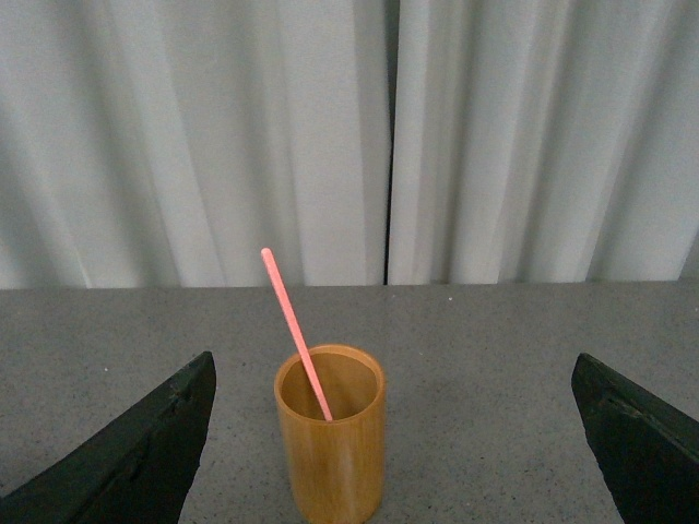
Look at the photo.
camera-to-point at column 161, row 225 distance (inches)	26.1
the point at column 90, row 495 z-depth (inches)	2.4
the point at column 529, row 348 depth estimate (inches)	20.9
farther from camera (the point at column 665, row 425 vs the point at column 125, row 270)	point at column 125, row 270
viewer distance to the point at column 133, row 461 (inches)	2.7
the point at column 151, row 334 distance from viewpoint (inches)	22.3
